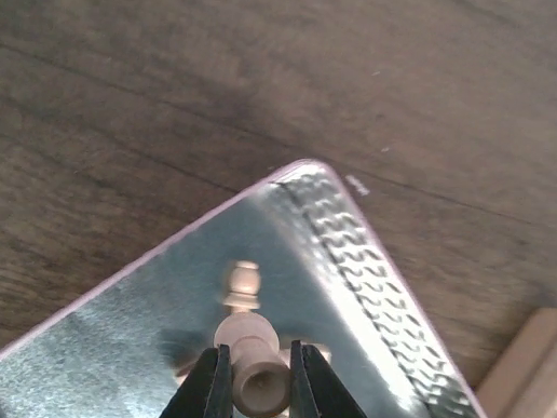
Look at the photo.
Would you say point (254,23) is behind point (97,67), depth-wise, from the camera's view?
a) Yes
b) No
a

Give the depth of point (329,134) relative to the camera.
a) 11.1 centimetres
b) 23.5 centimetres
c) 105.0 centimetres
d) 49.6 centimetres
b

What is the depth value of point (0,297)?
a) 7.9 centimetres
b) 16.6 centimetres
b

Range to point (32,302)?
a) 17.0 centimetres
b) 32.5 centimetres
a

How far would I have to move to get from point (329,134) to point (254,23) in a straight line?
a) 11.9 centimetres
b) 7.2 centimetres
b

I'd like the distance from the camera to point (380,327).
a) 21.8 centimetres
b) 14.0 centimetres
a

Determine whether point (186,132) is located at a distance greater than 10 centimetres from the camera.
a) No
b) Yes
b

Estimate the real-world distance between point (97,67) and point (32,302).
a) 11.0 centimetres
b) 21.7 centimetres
a

